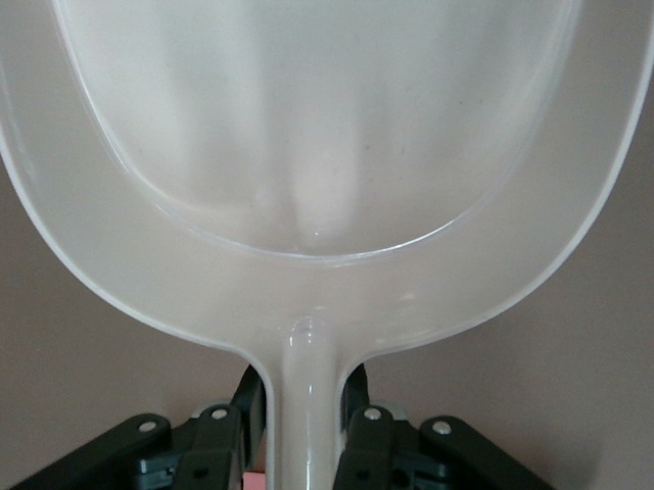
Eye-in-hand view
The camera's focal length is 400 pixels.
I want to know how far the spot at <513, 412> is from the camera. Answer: 28.9 centimeters.
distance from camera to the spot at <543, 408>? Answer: 28.7 centimeters.
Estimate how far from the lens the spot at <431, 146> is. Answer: 17.7 centimeters.
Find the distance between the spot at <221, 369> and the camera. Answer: 28.3 centimeters.
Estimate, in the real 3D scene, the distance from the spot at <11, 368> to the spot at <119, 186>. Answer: 22.0 centimeters.
